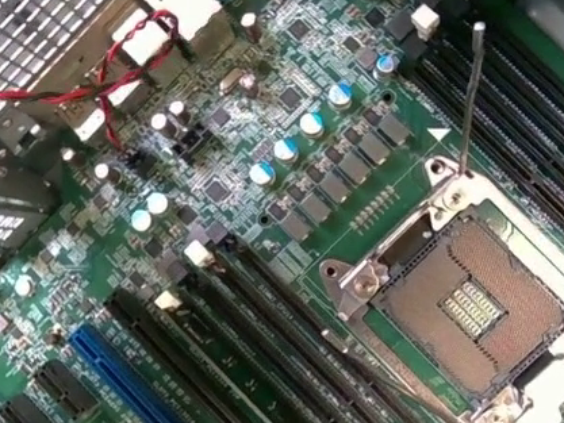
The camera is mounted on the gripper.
**Is it more than 10 centimetres from the camera to point (12, 279)? Yes or no?**
Yes.

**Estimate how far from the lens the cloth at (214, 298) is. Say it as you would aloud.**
No cloth in view.

**need distance point (154, 11) to the open processor socket at (480, 310)
Say it as you would aloud.**
Sixteen centimetres.

**The motherboard at (249, 135) — depth? Say it as you would aloud.**
Twenty-one centimetres.

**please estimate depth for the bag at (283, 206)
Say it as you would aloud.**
No bag in this image.

**Tell me the distance from the viewpoint to point (294, 102). Say it as you would aloud.**
Twenty-one centimetres.

